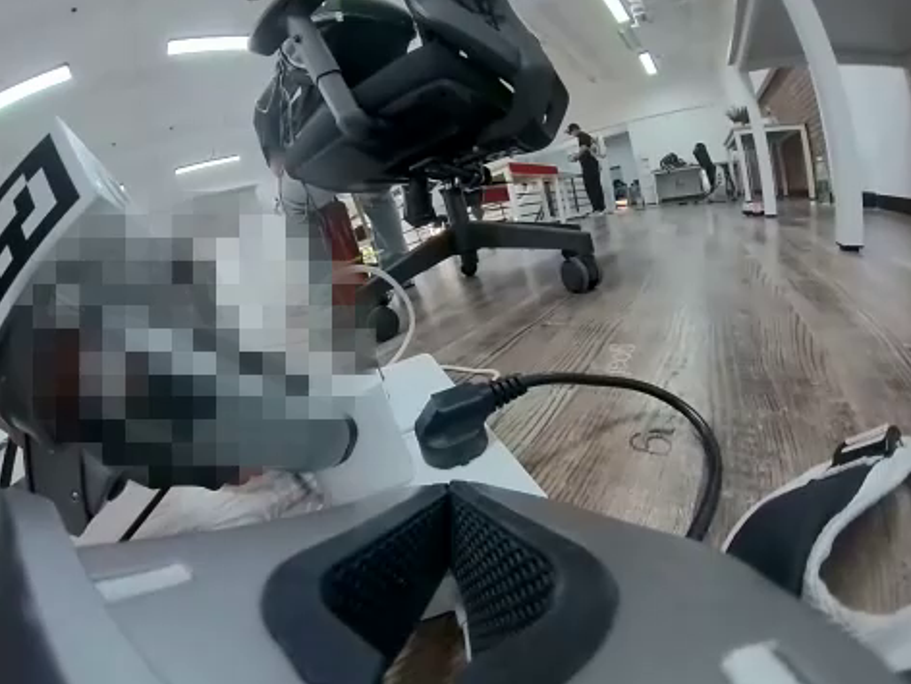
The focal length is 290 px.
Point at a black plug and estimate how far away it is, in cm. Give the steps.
Location: (448, 427)
Endpoints: (430, 464), (485, 382)
Apparent span = √((485 − 430)² + (464 − 382)²) = 99 px
True span ≈ 4.8 cm
Depth = focal length × true span / apparent span = 290 × 4.8 / 99 = 14.1 cm
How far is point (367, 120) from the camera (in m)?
0.406
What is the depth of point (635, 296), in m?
0.372
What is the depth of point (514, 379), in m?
0.148
